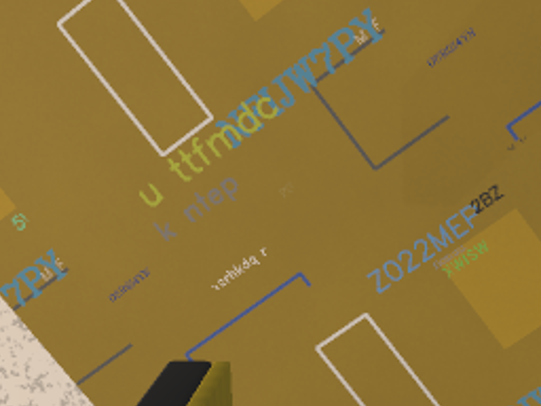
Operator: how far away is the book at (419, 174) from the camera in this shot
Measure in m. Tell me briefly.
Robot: Along the camera's viewing axis, the book at (419, 174) is 0.158 metres out.
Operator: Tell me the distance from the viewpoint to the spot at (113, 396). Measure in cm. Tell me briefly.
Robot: Relative to the camera, the spot at (113, 396) sits at a depth of 18.4 centimetres.
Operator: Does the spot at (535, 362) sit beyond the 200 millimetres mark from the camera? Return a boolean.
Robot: False
